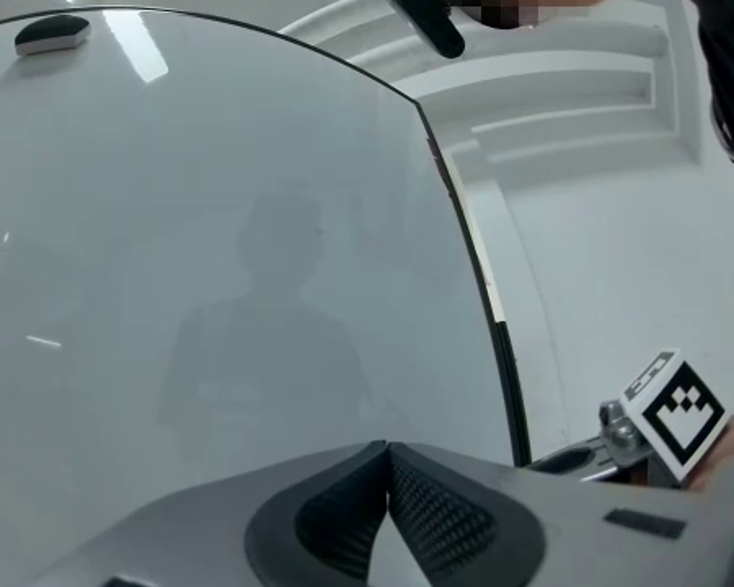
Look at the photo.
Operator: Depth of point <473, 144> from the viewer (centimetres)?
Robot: roughly 76.4 centimeters
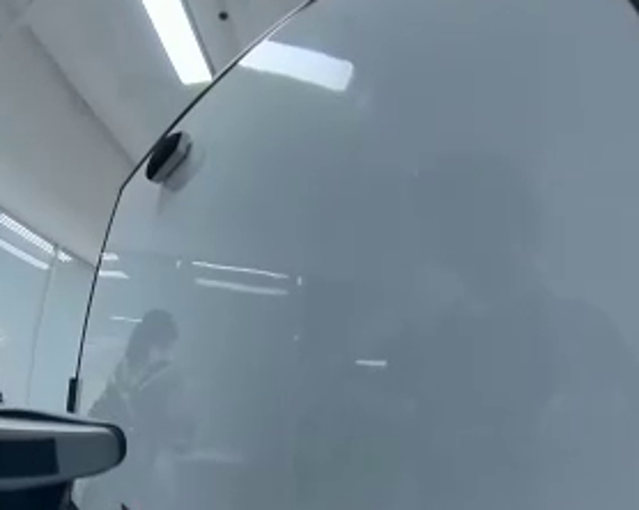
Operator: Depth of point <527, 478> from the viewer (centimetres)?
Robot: roughly 11.9 centimeters
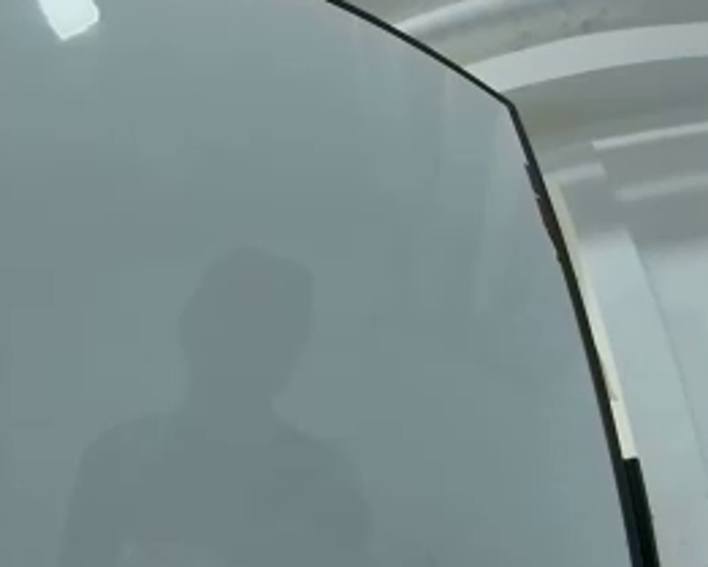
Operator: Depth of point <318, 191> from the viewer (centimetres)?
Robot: roughly 31.4 centimeters
